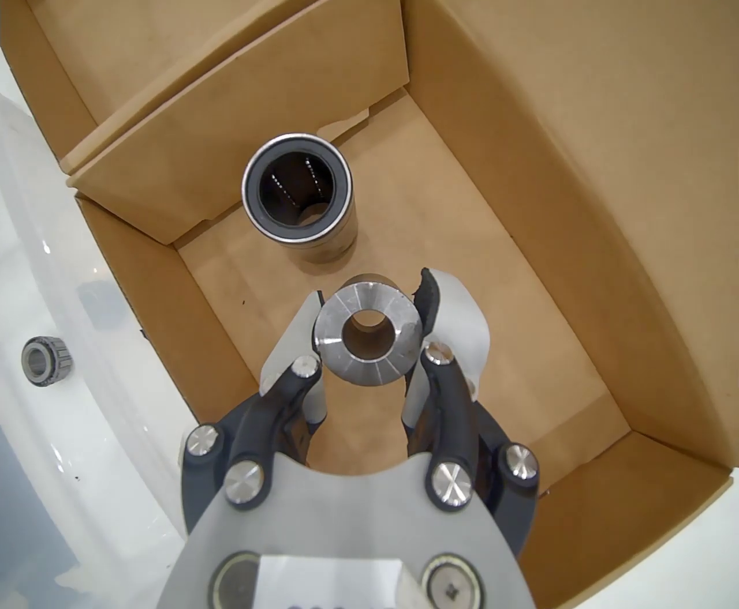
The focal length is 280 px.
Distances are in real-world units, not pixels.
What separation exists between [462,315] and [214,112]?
0.527ft

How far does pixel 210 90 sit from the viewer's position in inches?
5.26

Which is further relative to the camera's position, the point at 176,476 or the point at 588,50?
the point at 176,476

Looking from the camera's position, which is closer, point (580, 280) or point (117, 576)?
point (580, 280)

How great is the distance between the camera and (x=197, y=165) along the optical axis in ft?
0.519

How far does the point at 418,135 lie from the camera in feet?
0.601

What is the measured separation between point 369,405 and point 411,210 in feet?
0.442

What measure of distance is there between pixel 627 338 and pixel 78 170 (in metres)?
0.296

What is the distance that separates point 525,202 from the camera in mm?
145

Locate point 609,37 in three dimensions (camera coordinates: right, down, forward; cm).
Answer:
(9.6, -9.8, 9.1)

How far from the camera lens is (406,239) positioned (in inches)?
7.31

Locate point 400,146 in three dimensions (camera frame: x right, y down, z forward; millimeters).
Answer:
(27, -101, 185)

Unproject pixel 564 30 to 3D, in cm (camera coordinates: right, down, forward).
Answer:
(8.1, -10.5, 9.8)

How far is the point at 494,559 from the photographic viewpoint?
0.047 meters

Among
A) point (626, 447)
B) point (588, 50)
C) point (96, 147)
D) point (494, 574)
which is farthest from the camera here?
point (626, 447)

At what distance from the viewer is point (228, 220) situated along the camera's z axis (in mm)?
195

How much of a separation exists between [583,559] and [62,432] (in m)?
0.367

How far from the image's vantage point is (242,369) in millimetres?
189

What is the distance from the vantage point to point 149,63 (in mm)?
201

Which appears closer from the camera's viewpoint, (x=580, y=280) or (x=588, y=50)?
(x=588, y=50)

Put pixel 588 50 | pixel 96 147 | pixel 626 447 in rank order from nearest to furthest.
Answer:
pixel 588 50 < pixel 96 147 < pixel 626 447

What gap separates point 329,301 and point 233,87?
0.127 metres

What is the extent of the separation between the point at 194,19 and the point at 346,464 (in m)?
0.355
